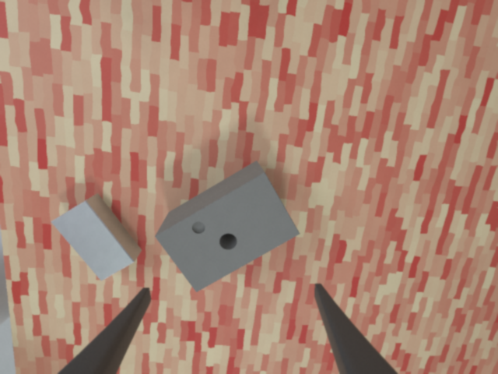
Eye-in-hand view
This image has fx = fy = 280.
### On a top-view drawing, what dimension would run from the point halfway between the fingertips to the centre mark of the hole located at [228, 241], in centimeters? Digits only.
2.3

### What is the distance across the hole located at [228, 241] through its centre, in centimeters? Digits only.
1.4

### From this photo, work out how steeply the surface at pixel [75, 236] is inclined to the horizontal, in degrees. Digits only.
0

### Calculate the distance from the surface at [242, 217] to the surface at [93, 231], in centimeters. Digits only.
13.6

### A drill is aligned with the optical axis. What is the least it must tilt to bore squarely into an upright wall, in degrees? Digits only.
75

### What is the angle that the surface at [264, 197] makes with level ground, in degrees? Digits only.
0

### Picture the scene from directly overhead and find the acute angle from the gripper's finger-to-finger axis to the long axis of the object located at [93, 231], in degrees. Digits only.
62

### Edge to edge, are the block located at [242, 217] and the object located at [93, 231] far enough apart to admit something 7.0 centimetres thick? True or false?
False

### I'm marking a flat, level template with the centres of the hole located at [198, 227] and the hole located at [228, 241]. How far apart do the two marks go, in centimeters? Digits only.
2.7

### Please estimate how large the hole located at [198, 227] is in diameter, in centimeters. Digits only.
1.0

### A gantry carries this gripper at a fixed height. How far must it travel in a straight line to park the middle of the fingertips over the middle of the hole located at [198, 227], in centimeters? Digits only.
2.6

